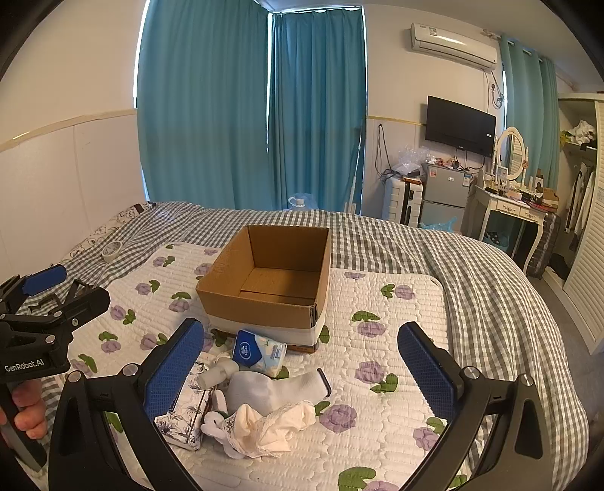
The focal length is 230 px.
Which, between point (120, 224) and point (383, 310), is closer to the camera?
point (383, 310)

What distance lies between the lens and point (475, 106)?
4.448ft

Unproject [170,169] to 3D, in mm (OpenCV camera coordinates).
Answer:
(-719, -463, 1072)

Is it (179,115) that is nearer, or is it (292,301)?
(292,301)

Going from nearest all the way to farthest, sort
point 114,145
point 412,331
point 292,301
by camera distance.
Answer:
point 412,331 → point 292,301 → point 114,145

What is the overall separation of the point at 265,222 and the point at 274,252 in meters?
0.21

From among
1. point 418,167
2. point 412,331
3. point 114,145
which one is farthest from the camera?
point 418,167

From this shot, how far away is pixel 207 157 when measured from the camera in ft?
4.39

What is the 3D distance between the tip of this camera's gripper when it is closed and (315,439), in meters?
0.18

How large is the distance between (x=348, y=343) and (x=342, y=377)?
67mm

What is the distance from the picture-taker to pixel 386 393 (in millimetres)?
275

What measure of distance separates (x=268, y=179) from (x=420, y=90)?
5.702 feet

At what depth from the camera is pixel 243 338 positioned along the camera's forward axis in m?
0.31

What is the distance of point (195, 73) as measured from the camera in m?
0.98

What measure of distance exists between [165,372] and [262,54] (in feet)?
8.06

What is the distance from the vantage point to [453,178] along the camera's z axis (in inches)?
58.37

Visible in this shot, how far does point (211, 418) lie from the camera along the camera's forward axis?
0.591 ft

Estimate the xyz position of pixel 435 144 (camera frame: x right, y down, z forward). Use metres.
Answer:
(1.217, -0.989, 1.684)

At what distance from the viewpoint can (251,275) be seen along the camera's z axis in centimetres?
51.6

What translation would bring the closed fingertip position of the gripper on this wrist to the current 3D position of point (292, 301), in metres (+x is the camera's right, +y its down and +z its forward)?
(-0.018, 0.054, 0.314)

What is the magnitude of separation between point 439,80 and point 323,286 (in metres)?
2.27

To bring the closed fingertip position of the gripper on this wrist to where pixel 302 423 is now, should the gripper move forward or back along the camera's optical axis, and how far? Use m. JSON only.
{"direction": "forward", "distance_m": 0.064}

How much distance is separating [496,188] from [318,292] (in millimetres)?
2121

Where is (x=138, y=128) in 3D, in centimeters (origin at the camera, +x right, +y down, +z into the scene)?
(-73.0, -55.9, 74.0)

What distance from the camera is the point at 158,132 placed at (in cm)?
90.9

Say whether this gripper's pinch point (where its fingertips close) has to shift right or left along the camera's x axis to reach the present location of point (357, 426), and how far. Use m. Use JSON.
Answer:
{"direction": "right", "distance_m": 0.063}
